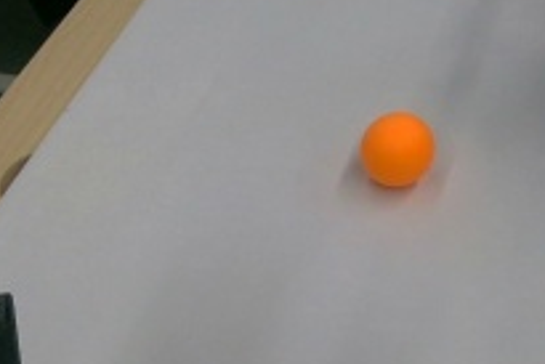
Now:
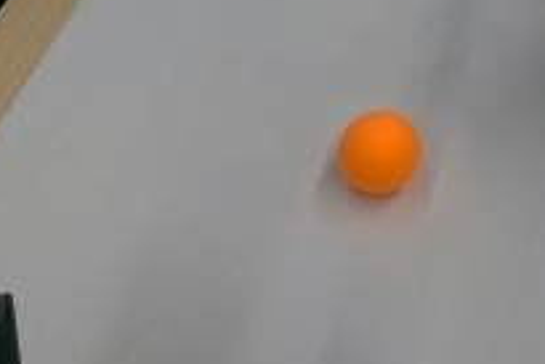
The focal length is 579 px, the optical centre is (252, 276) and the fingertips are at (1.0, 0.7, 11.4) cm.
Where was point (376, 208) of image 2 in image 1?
[394, 200]
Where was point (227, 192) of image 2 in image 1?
[259, 186]
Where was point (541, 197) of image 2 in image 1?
[543, 193]
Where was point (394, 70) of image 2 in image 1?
[415, 80]
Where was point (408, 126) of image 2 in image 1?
[424, 125]
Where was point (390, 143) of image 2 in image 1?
[407, 140]
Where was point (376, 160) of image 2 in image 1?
[394, 156]
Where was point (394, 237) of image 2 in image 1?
[410, 226]
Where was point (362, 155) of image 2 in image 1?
[382, 151]
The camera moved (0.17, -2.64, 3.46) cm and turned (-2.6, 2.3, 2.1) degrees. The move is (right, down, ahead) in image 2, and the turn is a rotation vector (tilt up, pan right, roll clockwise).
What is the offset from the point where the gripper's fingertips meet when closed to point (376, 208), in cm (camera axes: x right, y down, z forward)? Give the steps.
Match in image 1: (394, 200)
Lens distortion: small
With the camera's turn undone = (394, 200) rotated by (2.6, -2.3, -2.1) degrees = (367, 169)
Disparity in y = 169 − 208 = -39 px
Pixels from centre = 169 − 276 = -107 px
Depth = (focal length × move down − pixels from centre × move ahead) ÷ disparity = (579 × (-2.64) − (-107) × 3.46) ÷ (-39) = (-1528.56 − (-370.22)) ÷ (-39) = -1158.34 ÷ (-39) = 29.7 cm
Right of the camera = (x − centre x) × depth ÷ focal length = (376 − 252) × 29.7 ÷ 579 = 6.4 cm
Down from the camera = (y − centre y) × depth ÷ focal length = (208 − 276) × 29.7 ÷ 579 = -3.5 cm
Offset = (right, down, depth) − fingertips = (6.4, -3.5, 29.7) − (1.0, 0.7, 11.4) = (5.4, -4.2, 18.3) cm
Between the fingers? no
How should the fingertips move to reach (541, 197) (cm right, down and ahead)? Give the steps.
Match in image 1: (543, 193)
Lens distortion: small
With the camera's turn undone = (543, 193) rotated by (2.6, -2.3, -2.1) degrees = (513, 158)
Disparity in y = 158 − 197 = -39 px
Pixels from centre = 158 − 276 = -118 px
Depth = (focal length × move down − pixels from centre × move ahead) ÷ disparity = (579 × (-2.64) − (-118) × 3.46) ÷ (-39) = (-1528.56 − (-408.28)) ÷ (-39) = -1120.28 ÷ (-39) = 28.7 cm
Right of the camera = (x − centre x) × depth ÷ focal length = (541 − 252) × 28.7 ÷ 579 = 14.3 cm
Down from the camera = (y − centre y) × depth ÷ focal length = (197 − 276) × 28.7 ÷ 579 = -3.9 cm
Offset = (right, down, depth) − fingertips = (14.3, -3.9, 28.7) − (1.0, 0.7, 11.4) = (13.3, -4.6, 17.3) cm
Between the fingers? no
